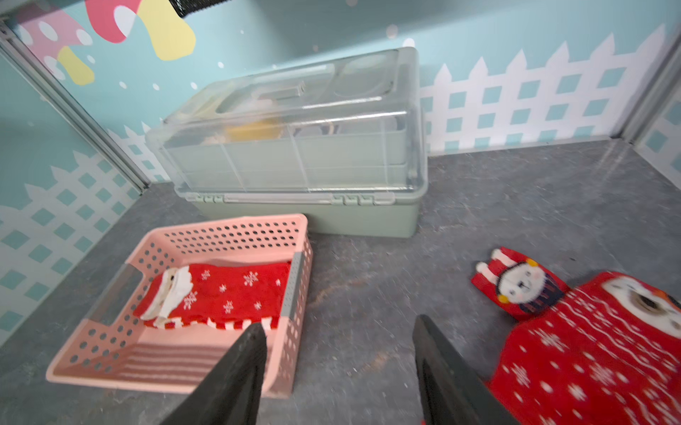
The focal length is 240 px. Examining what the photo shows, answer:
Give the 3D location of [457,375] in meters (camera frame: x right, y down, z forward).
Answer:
(0.035, 0.045, 0.067)

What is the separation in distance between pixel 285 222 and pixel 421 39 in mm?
385

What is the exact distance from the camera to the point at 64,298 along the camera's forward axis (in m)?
0.479

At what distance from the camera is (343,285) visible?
14.34 inches

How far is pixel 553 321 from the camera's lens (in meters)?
0.253

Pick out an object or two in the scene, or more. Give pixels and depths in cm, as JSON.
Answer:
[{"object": "pink perforated basket", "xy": [236, 236], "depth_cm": 41.4}, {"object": "animal-faced sock", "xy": [597, 342], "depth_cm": 23.5}, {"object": "striped sock", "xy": [221, 323], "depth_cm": 35.1}, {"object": "snowman-faced sock", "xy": [523, 287], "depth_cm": 29.5}]

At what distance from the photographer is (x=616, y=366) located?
220 millimetres

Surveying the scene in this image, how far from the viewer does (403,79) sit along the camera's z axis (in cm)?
29.2

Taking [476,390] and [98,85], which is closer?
[476,390]

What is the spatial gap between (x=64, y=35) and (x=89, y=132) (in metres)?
0.217

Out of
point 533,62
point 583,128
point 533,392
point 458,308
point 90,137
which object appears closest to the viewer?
point 533,392

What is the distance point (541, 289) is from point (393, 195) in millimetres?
203

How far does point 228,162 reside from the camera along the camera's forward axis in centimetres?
36.2

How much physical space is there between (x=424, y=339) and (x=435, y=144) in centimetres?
53.3

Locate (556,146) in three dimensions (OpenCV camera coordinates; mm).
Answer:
(435, -109, 466)

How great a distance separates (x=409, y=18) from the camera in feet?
1.343

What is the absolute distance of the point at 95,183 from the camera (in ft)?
2.146

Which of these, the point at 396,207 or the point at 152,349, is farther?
the point at 152,349
